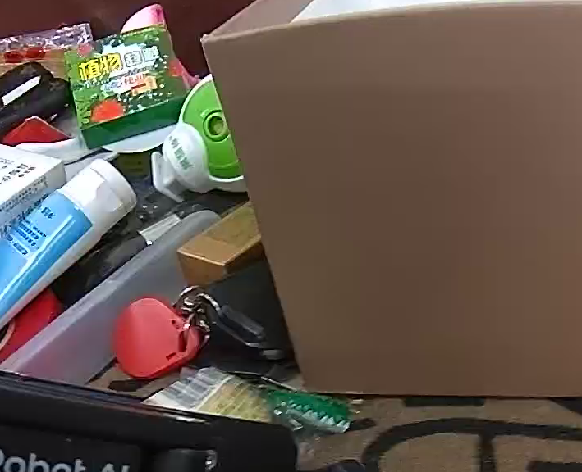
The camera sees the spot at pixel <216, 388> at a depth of 17 centimeters.
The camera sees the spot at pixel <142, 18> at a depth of 35 centimeters.
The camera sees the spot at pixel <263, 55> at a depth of 14 centimeters.
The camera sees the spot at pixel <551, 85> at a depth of 12 centimeters.
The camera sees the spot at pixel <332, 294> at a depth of 17 centimeters.
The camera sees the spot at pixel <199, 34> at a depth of 42 centimeters.
